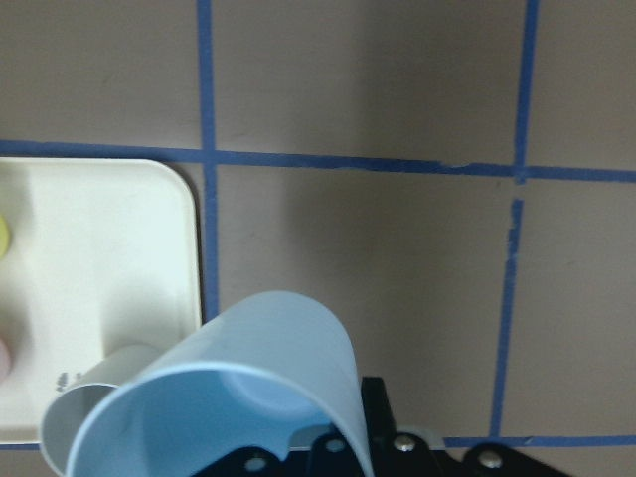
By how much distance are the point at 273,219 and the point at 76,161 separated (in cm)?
14.7

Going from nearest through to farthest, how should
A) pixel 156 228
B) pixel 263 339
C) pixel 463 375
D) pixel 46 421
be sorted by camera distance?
pixel 263 339
pixel 46 421
pixel 156 228
pixel 463 375

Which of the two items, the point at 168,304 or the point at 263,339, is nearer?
the point at 263,339

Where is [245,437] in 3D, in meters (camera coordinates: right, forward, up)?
(-0.032, 0.189, -0.082)

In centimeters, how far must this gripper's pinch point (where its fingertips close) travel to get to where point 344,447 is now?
4.9

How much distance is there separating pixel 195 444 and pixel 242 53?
25.8 centimetres

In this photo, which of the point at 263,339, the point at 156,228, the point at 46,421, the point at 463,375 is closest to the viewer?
the point at 263,339

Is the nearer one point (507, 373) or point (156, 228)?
point (156, 228)

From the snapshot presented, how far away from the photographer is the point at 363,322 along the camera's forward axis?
373 millimetres

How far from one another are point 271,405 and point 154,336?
19.2 cm

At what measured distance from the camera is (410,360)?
38.2 centimetres

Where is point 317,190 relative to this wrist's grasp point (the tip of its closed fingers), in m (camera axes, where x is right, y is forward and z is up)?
(-0.016, 0.187, 0.094)

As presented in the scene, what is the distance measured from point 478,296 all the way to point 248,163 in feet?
0.692

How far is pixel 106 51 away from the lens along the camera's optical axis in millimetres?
319

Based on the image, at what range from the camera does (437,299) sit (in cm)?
37.2

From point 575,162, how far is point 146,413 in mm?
342

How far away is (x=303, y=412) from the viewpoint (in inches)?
7.96

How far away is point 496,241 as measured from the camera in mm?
364

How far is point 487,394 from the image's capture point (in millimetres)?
393

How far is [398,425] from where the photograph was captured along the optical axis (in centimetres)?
38.5

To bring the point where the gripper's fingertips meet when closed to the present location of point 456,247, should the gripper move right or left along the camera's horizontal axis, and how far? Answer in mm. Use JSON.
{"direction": "right", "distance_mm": 94}

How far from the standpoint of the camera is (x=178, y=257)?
0.350 m

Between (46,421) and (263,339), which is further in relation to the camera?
(46,421)

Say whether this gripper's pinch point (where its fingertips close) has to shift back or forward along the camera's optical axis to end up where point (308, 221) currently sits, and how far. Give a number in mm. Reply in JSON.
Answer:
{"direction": "forward", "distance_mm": 192}

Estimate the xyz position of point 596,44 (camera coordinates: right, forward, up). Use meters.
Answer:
(0.201, 0.335, 0.142)

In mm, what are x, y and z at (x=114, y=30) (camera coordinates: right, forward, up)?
(-143, 316, 143)

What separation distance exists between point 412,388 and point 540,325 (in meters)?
0.118
